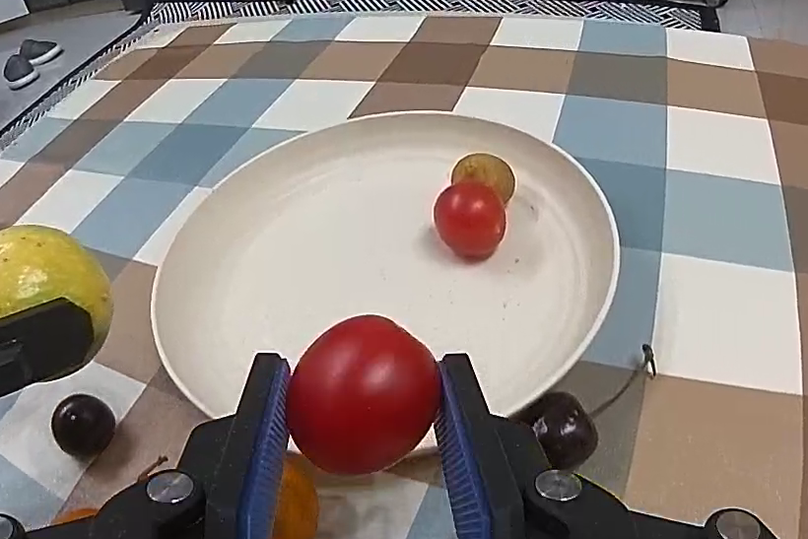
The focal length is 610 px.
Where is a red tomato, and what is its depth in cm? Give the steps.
Position in the image: (367, 386)
Endpoints: (303, 355), (418, 441)
Span in the image = √((418 - 303)² + (441 - 355)²) = 144 px
Physical span ≈ 2.8 cm
Distance = focal length × physical span / span in the image = 610 × 2.8 / 144 = 11.9 cm
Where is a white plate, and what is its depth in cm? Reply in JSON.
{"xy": [317, 231], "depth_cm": 33.0}
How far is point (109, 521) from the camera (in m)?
0.069
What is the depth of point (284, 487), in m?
0.191
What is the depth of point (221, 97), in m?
0.498
